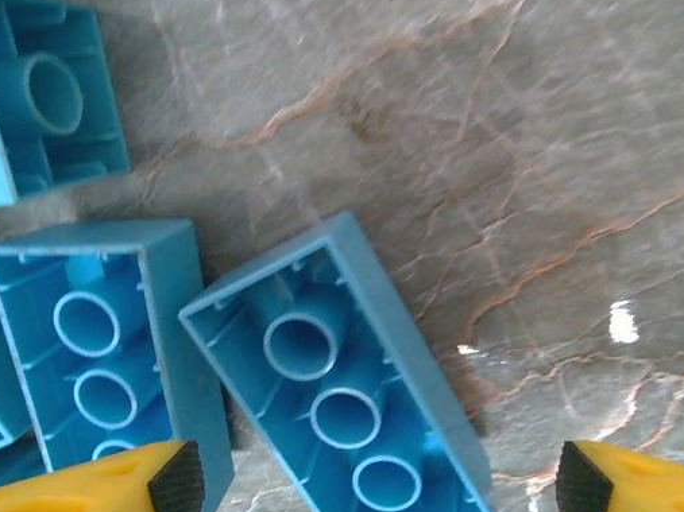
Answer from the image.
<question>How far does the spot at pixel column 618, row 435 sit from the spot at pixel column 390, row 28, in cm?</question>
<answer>About 10 centimetres</answer>
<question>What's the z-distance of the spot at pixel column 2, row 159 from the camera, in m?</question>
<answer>About 0.08 metres</answer>
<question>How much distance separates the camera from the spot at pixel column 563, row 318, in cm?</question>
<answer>About 11 centimetres</answer>
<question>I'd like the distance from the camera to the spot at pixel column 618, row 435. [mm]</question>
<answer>About 111 millimetres</answer>
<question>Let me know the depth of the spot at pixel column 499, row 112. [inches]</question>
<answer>About 4 inches</answer>
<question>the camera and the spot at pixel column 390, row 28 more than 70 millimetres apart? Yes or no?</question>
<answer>Yes</answer>
